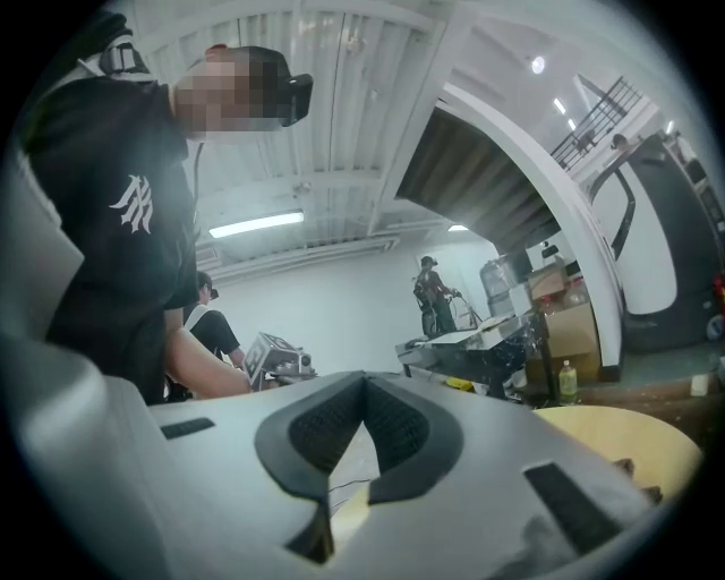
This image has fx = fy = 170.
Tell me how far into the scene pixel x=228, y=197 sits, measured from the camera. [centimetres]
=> 148.8
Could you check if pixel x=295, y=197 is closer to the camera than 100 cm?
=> No.
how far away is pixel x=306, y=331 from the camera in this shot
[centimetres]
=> 270.6
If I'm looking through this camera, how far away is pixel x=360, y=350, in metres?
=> 2.750
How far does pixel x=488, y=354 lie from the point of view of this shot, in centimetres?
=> 51.7
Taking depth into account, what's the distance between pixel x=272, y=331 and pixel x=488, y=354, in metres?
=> 2.895
